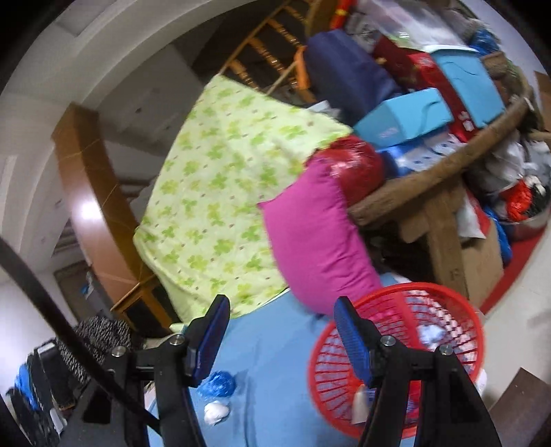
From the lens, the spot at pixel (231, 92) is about 103.3 centimeters away.
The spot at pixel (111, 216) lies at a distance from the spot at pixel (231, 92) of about 116.7 centimeters.
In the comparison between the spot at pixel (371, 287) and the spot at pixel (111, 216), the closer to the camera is the spot at pixel (371, 287).
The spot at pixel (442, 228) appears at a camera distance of 44.1 centimeters.
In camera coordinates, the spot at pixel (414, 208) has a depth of 44.0 centimeters.
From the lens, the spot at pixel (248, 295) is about 109.2 centimeters away.
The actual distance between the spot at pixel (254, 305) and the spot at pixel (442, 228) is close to 90.4 centimeters.
